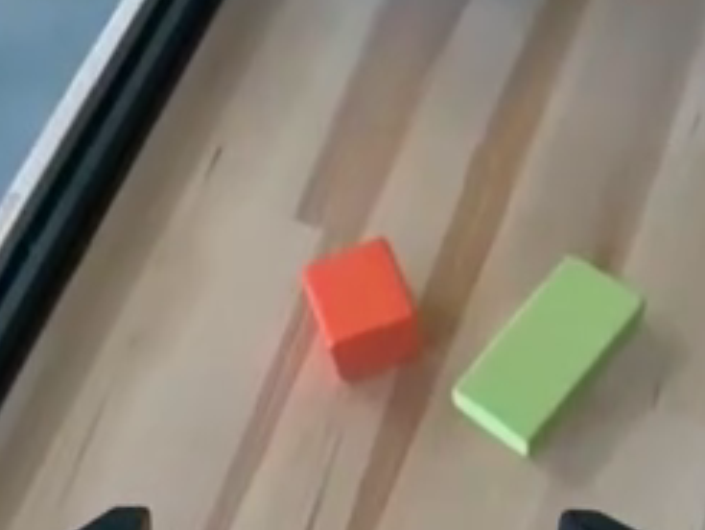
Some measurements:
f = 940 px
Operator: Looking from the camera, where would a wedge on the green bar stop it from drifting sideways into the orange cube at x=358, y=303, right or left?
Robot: left
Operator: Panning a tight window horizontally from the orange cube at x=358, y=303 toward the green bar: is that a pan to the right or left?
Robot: right
